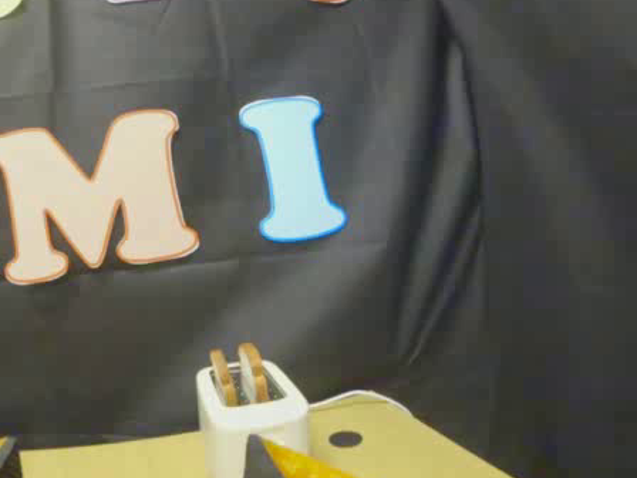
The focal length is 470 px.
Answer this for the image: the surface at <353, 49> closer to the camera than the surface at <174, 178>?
Nope

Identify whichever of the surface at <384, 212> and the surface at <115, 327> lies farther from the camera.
The surface at <384, 212>

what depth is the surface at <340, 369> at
81.4 cm

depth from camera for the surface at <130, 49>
64.1 cm

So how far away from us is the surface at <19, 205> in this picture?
56.5 cm

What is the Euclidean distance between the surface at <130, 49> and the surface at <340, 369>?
72.2 cm

